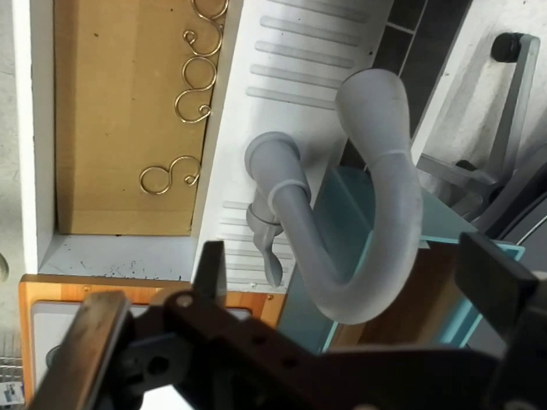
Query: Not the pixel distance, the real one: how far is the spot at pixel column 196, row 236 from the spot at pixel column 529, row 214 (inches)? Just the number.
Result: 18.9
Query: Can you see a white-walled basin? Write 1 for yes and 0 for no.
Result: 1
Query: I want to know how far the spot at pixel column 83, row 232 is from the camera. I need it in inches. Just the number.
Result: 19.4
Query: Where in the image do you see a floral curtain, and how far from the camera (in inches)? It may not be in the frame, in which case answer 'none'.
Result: none
